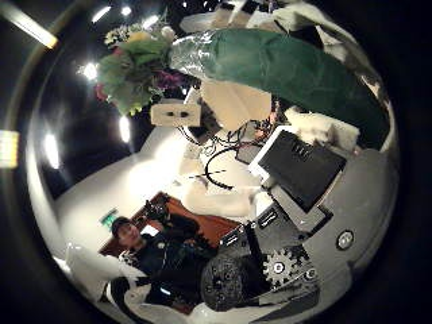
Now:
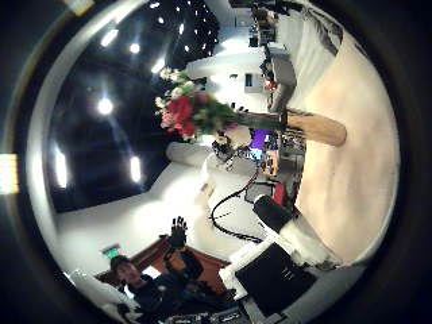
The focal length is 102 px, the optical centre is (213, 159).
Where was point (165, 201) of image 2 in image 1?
[157, 159]
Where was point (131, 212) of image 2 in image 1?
[125, 174]
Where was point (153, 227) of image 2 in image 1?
[147, 186]
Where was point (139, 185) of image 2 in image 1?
[130, 145]
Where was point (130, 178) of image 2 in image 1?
[120, 140]
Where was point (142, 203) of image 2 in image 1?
[135, 163]
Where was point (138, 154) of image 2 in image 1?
[126, 113]
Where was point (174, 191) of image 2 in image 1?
[166, 148]
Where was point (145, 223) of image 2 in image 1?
[139, 182]
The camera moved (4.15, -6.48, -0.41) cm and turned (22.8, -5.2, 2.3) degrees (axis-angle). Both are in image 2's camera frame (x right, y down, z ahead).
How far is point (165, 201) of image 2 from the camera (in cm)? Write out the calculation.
Match in image 1: (157, 159)
Lens distortion: too large to triangulate
Estimated depth ~ 238.3 cm
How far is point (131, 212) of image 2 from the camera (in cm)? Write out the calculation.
Match in image 1: (125, 174)
Lens distortion: too large to triangulate
Estimated depth ~ 180.2 cm
